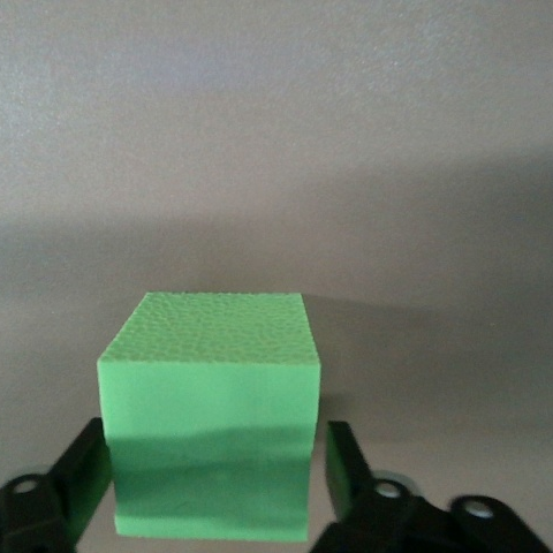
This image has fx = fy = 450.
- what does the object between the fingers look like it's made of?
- It looks like foam.
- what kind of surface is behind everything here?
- A plain, smooth greyish surface
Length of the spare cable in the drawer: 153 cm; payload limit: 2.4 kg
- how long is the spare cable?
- 153 cm
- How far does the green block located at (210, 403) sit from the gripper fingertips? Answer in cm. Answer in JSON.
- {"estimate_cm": 4.9}
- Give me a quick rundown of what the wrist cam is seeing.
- A green block sits between two black gripper fingers at the bottom of the view. The background is a plain greyish surface with soft shadows across it. Nothing else is in view.
